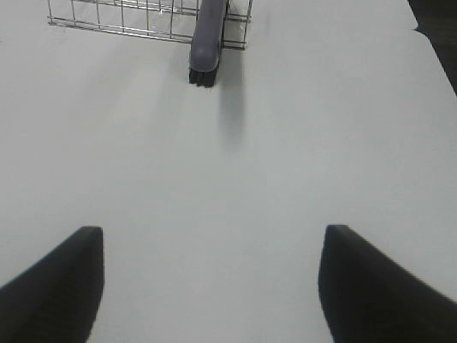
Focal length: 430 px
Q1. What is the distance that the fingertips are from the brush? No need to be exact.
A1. About 39 cm from the brush.

